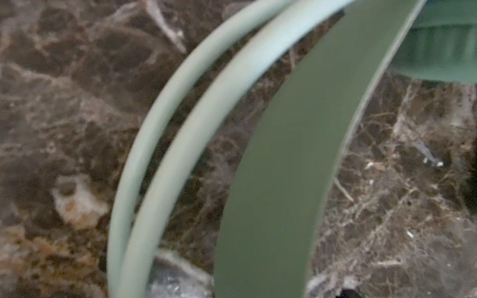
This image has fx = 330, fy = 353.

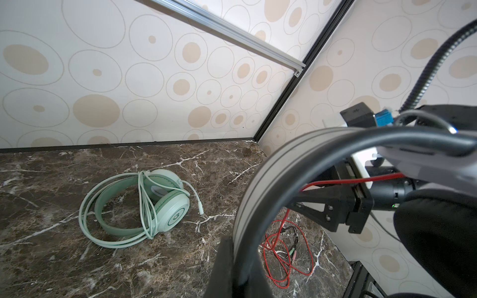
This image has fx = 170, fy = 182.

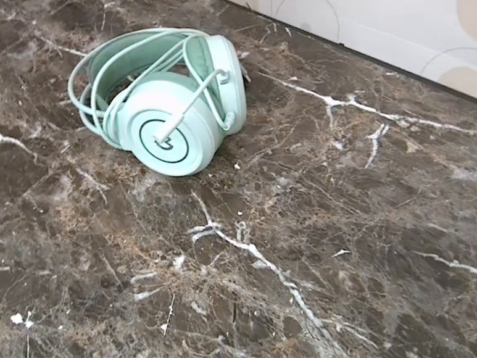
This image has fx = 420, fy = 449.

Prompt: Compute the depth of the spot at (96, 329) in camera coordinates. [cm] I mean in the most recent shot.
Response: 34.5 centimeters

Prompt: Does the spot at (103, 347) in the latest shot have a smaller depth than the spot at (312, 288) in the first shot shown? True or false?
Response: False

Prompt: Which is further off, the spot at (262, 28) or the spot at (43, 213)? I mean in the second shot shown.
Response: The spot at (262, 28)

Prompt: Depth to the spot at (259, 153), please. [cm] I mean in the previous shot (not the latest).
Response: 91.4 centimeters

